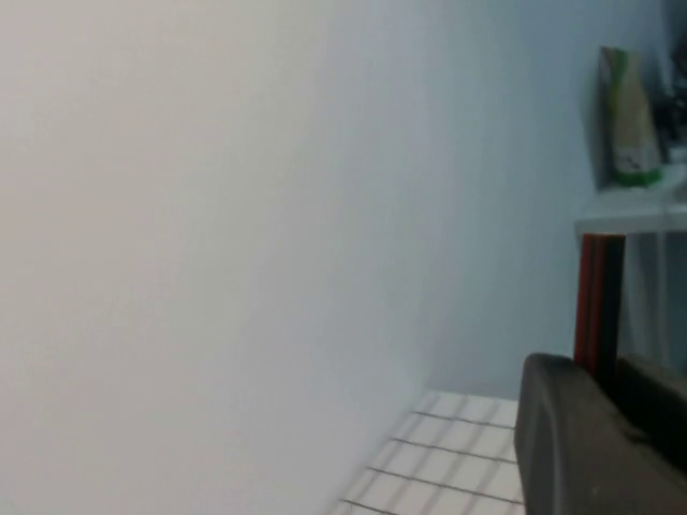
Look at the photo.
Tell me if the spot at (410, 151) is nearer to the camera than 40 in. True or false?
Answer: True.
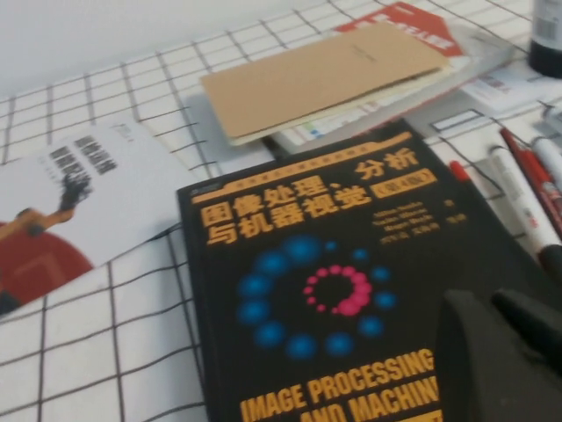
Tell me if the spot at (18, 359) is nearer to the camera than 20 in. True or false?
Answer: True.
